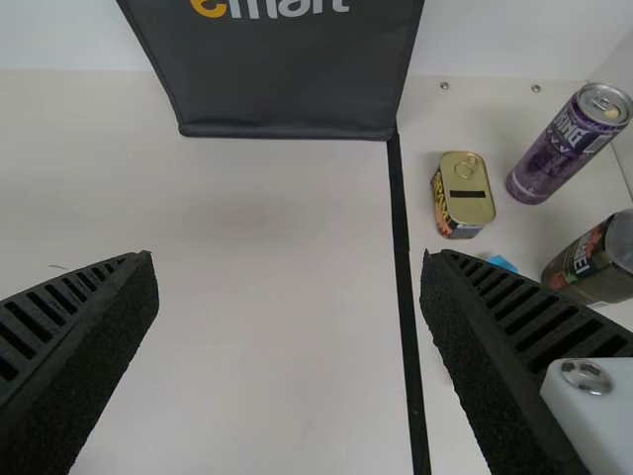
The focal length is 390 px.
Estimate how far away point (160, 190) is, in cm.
50.5
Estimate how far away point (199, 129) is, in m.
0.530
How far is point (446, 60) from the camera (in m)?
0.581
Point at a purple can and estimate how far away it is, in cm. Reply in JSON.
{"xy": [598, 111], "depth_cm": 37.8}
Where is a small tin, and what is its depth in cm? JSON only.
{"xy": [465, 203], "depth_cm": 45.1}
